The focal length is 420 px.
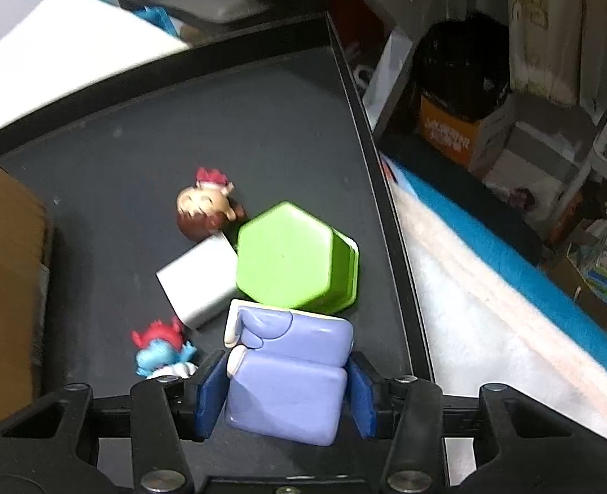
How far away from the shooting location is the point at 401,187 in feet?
0.836

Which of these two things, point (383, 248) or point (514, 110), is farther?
point (514, 110)

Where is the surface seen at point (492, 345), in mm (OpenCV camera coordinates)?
(100, 51, 201)

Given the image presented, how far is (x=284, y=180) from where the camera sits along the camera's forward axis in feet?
0.887

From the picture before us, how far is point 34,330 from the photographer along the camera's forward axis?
0.221 m

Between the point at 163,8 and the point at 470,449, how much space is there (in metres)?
0.586

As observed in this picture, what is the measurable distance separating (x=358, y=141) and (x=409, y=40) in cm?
38.5

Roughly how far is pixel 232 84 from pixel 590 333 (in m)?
0.310

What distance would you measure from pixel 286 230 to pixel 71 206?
205mm

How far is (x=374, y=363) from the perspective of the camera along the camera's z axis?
21.4cm

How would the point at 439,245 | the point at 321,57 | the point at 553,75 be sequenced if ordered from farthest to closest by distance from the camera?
the point at 553,75 → the point at 321,57 → the point at 439,245

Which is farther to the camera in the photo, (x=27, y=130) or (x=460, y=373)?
(x=27, y=130)

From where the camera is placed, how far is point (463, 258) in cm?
22.5

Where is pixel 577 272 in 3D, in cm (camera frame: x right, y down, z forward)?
(35.6, 3.0, 46.0)

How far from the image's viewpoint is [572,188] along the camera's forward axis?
1.776ft

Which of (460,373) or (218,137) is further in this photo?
(218,137)

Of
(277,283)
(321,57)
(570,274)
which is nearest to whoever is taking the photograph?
(277,283)

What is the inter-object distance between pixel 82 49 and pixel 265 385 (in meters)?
0.486

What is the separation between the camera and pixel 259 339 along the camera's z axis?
125 mm

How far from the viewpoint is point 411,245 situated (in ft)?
0.769

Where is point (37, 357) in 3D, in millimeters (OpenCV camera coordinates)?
(-171, 70, 225)

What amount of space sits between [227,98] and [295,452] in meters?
0.254

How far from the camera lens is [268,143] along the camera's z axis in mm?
285
